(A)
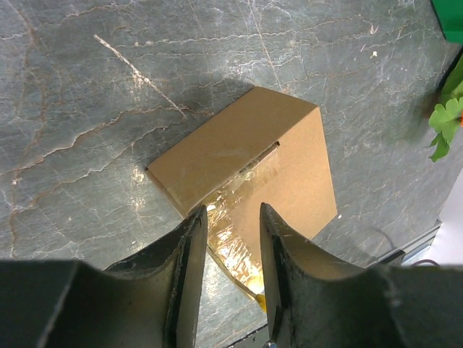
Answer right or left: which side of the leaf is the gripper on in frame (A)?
left
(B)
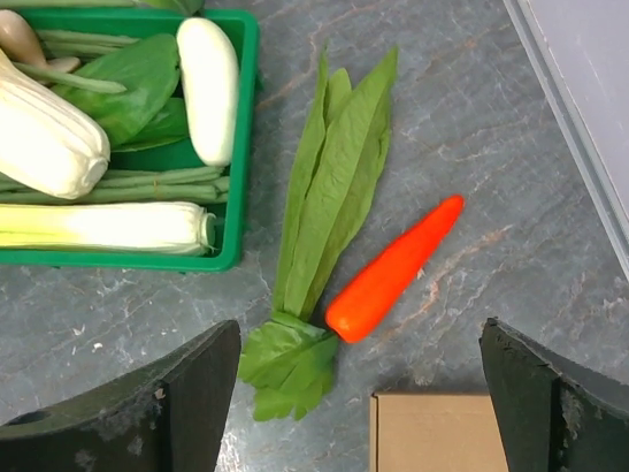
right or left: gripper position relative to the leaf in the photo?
right
